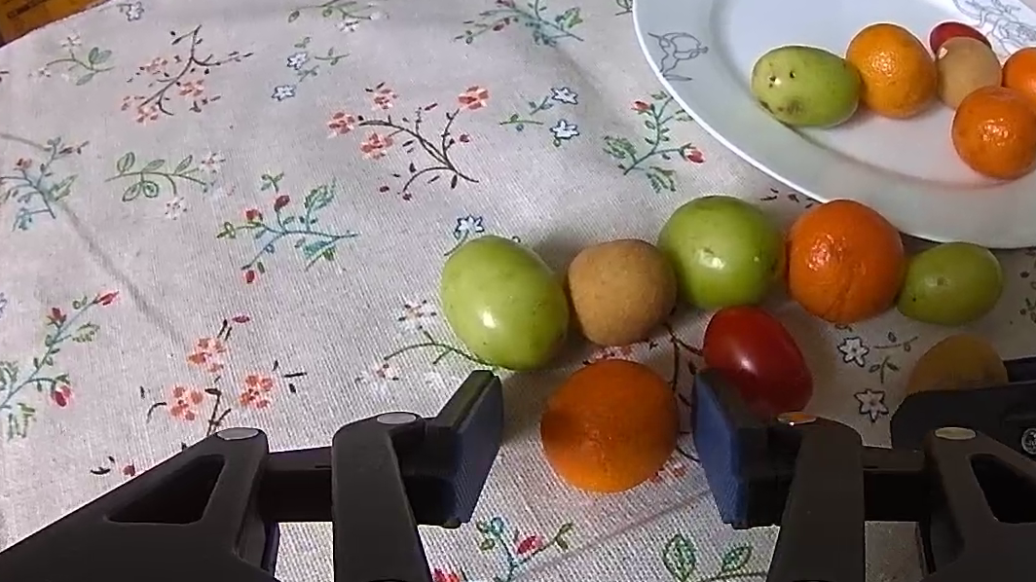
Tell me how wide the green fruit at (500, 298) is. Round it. 3 centimeters.
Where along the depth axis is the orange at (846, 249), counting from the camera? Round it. 18 centimeters.
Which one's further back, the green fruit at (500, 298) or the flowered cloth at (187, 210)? The flowered cloth.
